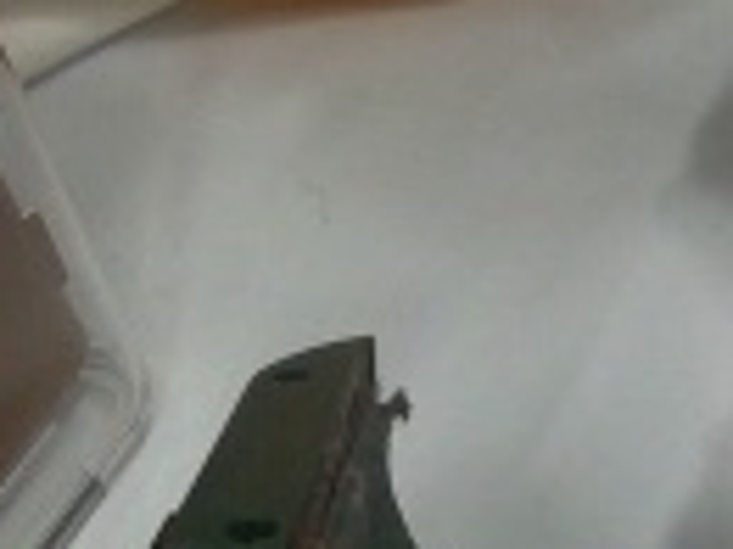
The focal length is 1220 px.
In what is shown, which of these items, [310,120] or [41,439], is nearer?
[41,439]

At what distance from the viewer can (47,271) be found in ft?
0.399

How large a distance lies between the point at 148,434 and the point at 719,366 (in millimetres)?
63

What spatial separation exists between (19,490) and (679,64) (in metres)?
0.098

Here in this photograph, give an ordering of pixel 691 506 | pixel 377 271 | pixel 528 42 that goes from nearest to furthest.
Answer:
1. pixel 691 506
2. pixel 377 271
3. pixel 528 42

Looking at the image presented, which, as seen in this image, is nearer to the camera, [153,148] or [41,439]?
[41,439]

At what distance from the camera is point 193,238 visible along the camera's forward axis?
0.151 metres

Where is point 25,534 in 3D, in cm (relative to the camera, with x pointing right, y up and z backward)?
(-3.4, -2.7, -12.5)

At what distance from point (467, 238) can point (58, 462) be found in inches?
2.09

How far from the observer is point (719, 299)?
137 millimetres

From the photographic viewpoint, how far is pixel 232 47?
0.171 meters

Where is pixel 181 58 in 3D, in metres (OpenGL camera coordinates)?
(-0.024, 0.029, -0.171)

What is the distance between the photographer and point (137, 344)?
140 mm

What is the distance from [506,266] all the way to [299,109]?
0.124 ft

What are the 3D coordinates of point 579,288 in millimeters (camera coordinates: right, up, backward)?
(25, -2, -140)

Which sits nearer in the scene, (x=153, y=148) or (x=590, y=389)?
(x=590, y=389)

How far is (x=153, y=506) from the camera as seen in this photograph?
0.418 feet

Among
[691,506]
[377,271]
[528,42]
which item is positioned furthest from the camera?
[528,42]

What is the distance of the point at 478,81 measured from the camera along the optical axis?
0.534 feet

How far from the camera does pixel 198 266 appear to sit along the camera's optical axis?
0.148 metres

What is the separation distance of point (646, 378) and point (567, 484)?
0.016m

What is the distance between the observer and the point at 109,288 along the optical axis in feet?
0.482

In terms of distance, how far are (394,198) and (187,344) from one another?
0.031 meters
